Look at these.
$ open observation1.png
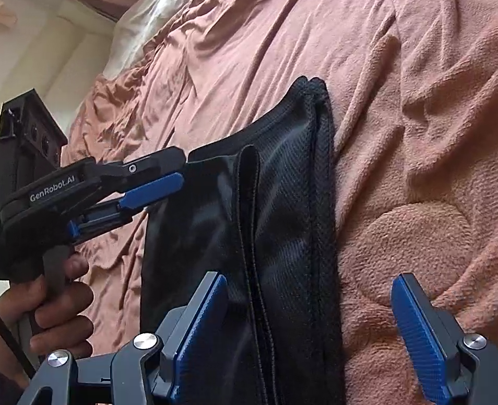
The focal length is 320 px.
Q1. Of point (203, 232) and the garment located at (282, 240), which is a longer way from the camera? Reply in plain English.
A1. Of the two, point (203, 232) and the garment located at (282, 240), the farther is point (203, 232).

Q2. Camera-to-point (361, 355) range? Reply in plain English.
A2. Measured from the camera, point (361, 355) is 14.7 cm away.

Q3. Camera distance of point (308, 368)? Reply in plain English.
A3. The picture puts point (308, 368) at a depth of 15.2 cm.

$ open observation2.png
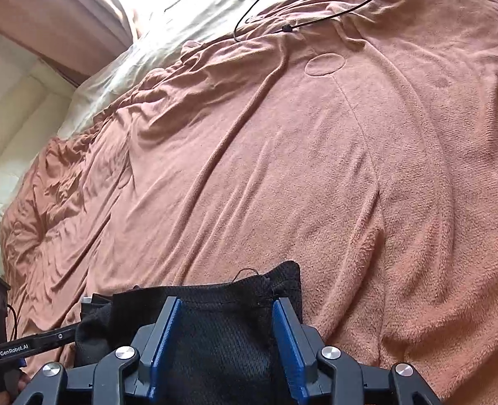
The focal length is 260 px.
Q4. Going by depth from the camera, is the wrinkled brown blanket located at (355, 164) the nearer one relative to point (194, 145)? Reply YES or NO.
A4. YES

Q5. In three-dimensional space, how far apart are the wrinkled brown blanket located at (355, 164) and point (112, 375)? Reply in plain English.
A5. A string stretched from the wrinkled brown blanket located at (355, 164) to point (112, 375) would measure 19.1 cm.

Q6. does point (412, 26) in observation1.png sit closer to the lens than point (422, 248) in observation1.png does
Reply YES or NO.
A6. NO

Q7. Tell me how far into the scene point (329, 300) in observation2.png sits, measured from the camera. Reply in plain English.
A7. In camera coordinates, point (329, 300) in observation2.png has a depth of 13.4 cm.

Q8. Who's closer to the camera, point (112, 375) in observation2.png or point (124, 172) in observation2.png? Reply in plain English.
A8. Comparing point (112, 375) in observation2.png with point (124, 172) in observation2.png, the nearer to the camera is point (112, 375) in observation2.png.

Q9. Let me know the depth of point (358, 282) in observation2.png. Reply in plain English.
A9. The depth of point (358, 282) in observation2.png is 13.0 cm.

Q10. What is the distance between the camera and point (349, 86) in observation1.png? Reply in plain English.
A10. Point (349, 86) in observation1.png appears at a camera distance of 20.7 cm.

